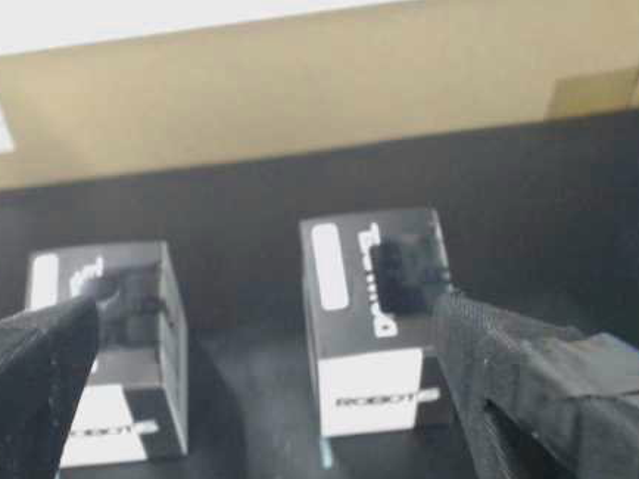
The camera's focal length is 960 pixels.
(1) Estimate depth: point (629, 204). Give it in mm. Number only.
Solution: 412
(2) Is point (489, 126) more in the foreground than point (273, 448)?
Solution: No.
(3) Can you estimate how far point (97, 289) is from point (273, 448) in mm? Number only.
Solution: 86
(4) How far back from the lens is point (564, 400) in mm? Number only.
Solution: 117
(5) What depth does the camera see point (71, 174) at in mm? Number only.
Solution: 425
